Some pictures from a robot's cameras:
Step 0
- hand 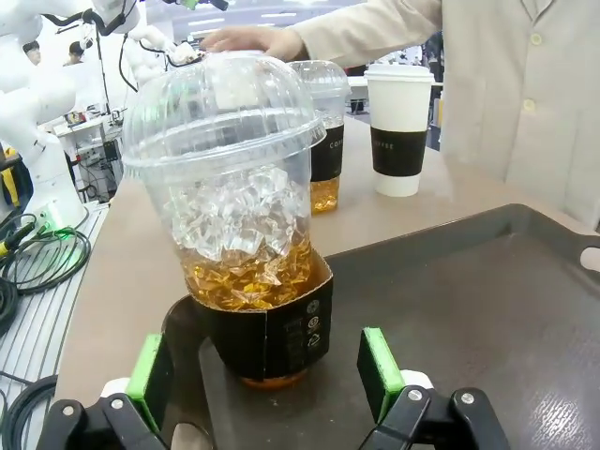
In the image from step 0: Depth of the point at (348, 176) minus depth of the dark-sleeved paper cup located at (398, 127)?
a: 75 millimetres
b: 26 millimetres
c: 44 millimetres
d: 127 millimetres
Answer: d
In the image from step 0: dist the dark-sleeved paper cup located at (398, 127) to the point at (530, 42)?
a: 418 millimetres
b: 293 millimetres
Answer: b
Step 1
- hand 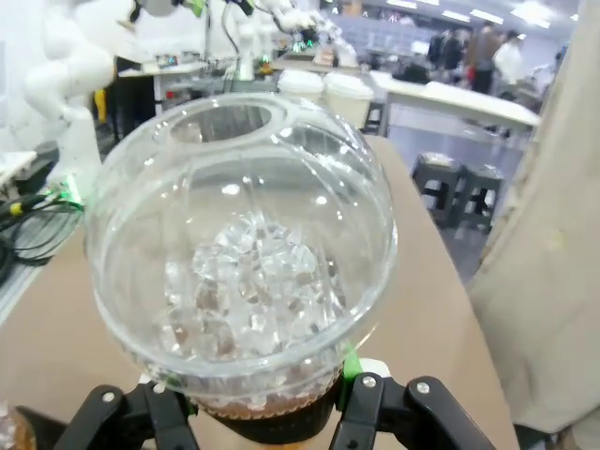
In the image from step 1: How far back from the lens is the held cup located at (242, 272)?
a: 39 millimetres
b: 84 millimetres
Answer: b
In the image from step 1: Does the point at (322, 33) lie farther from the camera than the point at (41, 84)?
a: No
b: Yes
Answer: b
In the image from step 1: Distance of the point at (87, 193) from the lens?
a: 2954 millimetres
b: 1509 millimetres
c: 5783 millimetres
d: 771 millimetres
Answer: d
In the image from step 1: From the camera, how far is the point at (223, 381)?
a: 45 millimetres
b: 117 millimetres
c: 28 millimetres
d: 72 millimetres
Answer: d
